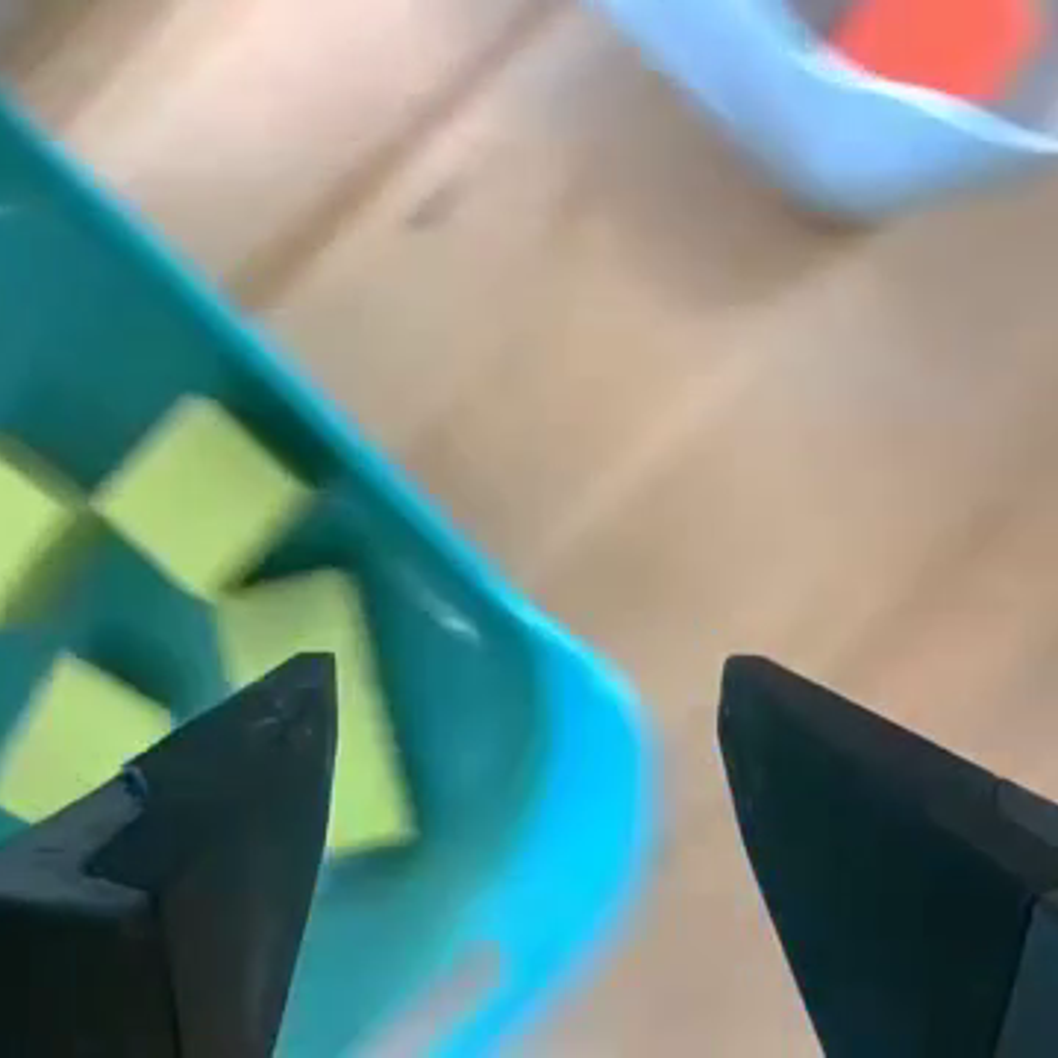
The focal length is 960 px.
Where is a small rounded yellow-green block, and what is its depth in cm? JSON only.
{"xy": [201, 498], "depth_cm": 18.3}
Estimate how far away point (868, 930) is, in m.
0.076
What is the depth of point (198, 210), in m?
0.212
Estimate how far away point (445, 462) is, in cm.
21.7
